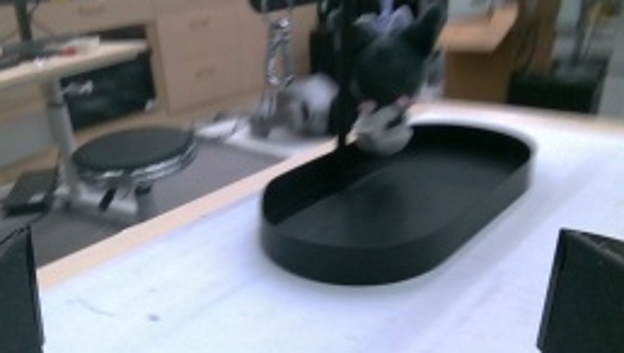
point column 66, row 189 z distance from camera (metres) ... 2.1
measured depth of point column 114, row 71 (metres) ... 2.6
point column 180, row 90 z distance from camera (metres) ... 2.8
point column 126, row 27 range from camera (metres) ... 2.5
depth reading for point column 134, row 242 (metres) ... 0.5
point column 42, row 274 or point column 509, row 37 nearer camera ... point column 42, row 274
